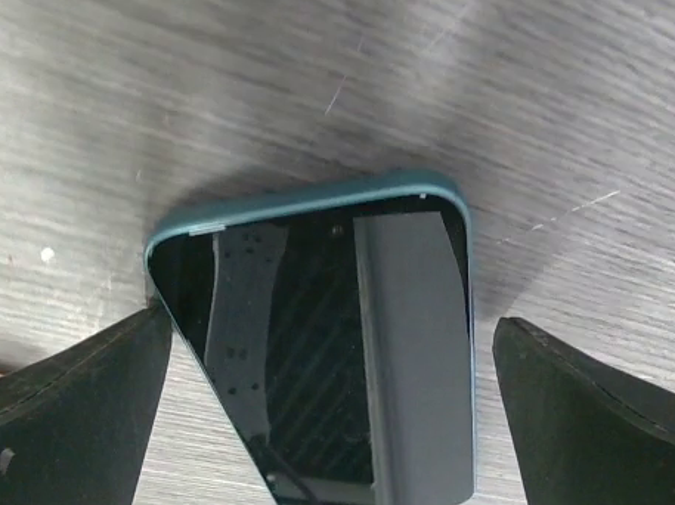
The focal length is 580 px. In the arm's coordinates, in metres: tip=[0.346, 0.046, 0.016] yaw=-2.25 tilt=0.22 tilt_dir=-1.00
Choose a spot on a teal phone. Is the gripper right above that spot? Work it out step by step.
Teal phone: at (322, 362)
Where the gripper would land: (328, 327)
Offset right in the image ≈ -0.001 m
Offset up in the image ≈ -0.010 m
Image right, in the arm's axes = (cos(yaw), sin(yaw)) = (cos(-2.25), sin(-2.25)) = (-0.628, -0.778)
Image up, in the arm's axes = (-sin(yaw), cos(yaw)) = (0.778, -0.628)
Move = offset right × image right + offset up × image up = -0.001 × (-0.628, -0.778) + (-0.010) × (0.778, -0.628) = (-0.007, 0.007) m
Goal = tip + move = (0.346, 0.046) + (-0.007, 0.007) = (0.339, 0.053) m
Distance to move = √((-0.007)² + 0.007²) = 0.010 m
Lined up (within 0.02 m)? 0.010 < 0.02, so yes
